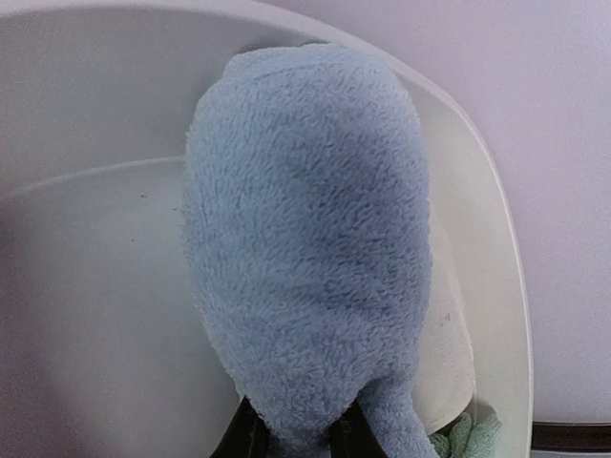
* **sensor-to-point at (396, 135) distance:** 7.1 centimetres
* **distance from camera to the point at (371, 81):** 7.0 centimetres
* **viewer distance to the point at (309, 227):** 6.7 centimetres
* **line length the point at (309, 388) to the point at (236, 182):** 4.6 centimetres
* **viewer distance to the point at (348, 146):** 6.8 centimetres
